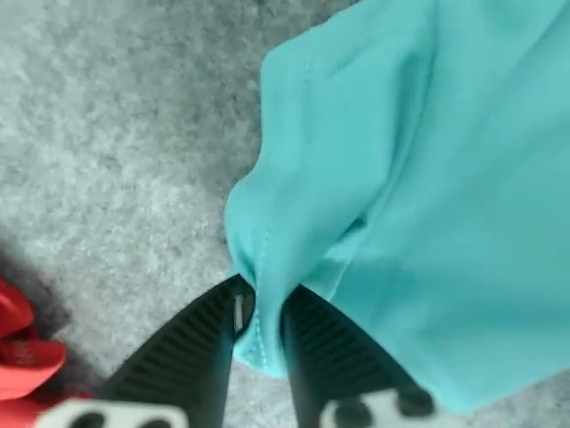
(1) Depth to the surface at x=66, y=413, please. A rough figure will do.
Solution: 72 mm.
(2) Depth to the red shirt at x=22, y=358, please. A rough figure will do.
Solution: 145 mm.
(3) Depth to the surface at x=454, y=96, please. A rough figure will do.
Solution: 120 mm.
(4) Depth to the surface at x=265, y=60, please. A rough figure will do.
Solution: 124 mm.
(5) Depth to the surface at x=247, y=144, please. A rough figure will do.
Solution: 134 mm.
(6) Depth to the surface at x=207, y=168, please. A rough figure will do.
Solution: 139 mm.
